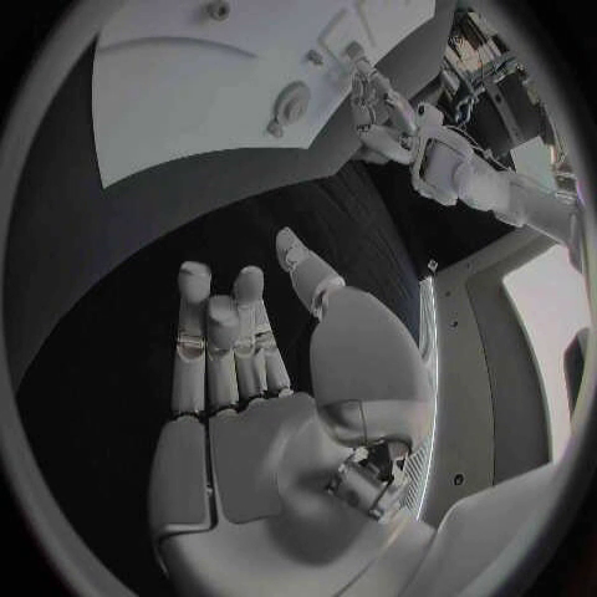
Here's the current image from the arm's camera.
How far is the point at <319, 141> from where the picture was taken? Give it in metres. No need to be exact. 0.36
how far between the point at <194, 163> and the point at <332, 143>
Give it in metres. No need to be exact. 0.42
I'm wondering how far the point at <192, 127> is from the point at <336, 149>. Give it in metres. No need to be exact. 0.51
